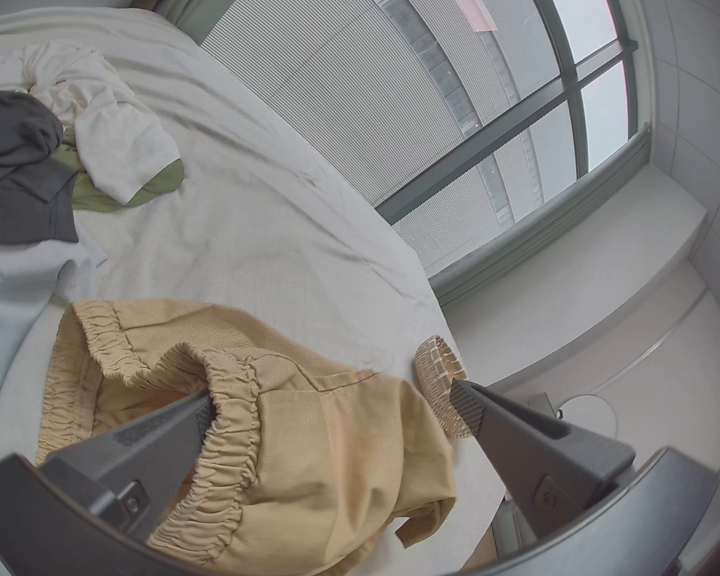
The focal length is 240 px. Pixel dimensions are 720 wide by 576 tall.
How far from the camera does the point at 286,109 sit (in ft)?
2.921

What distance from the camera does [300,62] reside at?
747 millimetres

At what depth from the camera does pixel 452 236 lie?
159.5 cm

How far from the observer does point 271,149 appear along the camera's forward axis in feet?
1.760

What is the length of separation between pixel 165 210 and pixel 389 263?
2.460ft

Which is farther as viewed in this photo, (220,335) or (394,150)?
(394,150)

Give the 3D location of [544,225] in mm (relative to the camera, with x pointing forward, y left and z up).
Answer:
(1500, -1402, 435)

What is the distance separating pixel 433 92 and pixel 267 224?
3.954 ft

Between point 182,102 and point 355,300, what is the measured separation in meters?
0.546

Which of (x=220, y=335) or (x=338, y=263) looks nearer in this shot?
(x=220, y=335)

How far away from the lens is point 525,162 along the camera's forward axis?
4.089 ft

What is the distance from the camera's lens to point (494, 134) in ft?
3.641

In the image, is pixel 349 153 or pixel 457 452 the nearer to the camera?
pixel 457 452

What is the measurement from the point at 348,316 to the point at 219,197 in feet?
0.975

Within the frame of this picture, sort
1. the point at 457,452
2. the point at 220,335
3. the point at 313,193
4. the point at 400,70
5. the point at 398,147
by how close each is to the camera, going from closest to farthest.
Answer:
the point at 220,335
the point at 457,452
the point at 313,193
the point at 400,70
the point at 398,147

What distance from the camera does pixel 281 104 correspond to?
0.867 m

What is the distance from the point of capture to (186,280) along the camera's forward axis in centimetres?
20.3

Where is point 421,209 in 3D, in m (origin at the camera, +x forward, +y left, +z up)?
(1.391, -0.384, 0.475)

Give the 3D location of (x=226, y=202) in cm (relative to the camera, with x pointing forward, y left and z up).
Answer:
(30.7, 20.0, 12.8)

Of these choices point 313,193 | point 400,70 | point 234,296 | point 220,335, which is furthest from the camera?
point 400,70

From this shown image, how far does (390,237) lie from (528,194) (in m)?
1.172

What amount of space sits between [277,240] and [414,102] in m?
1.148

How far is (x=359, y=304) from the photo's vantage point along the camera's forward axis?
0.498 meters
